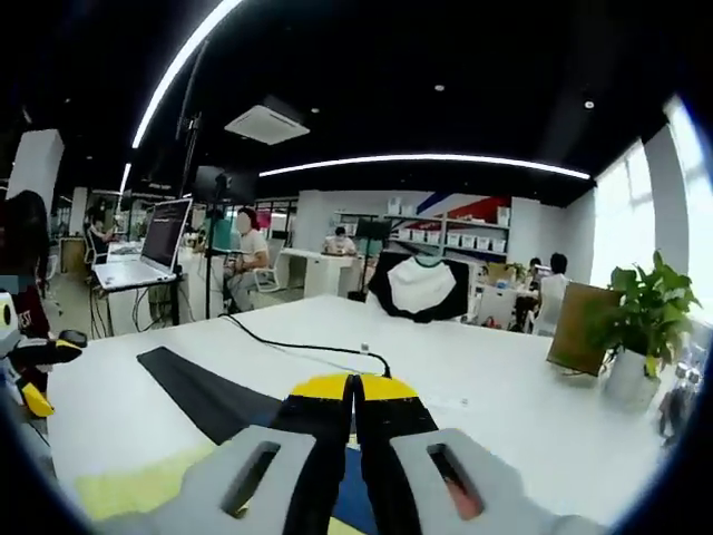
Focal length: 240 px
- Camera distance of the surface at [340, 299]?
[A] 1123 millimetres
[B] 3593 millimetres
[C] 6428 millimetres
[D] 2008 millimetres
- A
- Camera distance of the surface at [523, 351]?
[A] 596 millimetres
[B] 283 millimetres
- A
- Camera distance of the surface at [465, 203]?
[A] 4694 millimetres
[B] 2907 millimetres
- A
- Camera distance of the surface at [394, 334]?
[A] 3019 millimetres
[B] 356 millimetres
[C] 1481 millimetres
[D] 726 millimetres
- D
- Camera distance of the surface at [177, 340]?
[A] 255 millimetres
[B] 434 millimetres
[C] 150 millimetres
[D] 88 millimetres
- B
